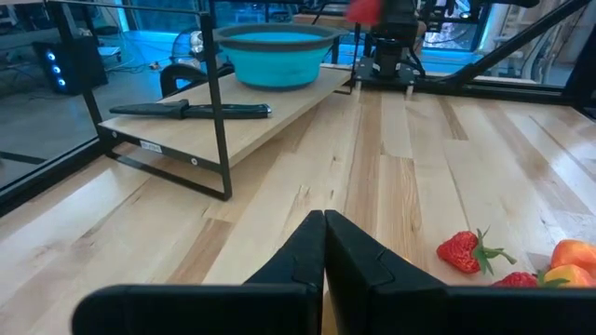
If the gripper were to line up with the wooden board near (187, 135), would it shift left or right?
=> Left, no doubt.
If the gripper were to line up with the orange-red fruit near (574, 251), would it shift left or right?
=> Right, no doubt.
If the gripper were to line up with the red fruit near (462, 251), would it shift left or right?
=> Right, no doubt.
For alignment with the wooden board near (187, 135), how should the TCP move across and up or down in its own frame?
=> Aligning the claw with the wooden board near (187, 135) in the gripper frame takes 14.2 cm to the left and 2.6 cm down.
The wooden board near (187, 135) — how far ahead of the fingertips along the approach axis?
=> 24.7 cm from the fingertips.
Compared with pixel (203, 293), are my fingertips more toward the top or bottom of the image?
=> The fingertips are nearer the top of the image than pixel (203, 293).
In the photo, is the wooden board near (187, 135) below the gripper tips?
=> No.
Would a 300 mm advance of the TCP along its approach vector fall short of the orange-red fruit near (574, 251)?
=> No.
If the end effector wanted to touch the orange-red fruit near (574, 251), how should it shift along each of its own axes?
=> Shift 20.6 cm to the right, 8.5 cm down and 10.4 cm forward.
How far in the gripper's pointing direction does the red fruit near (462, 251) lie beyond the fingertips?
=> Roughly 10.7 cm.
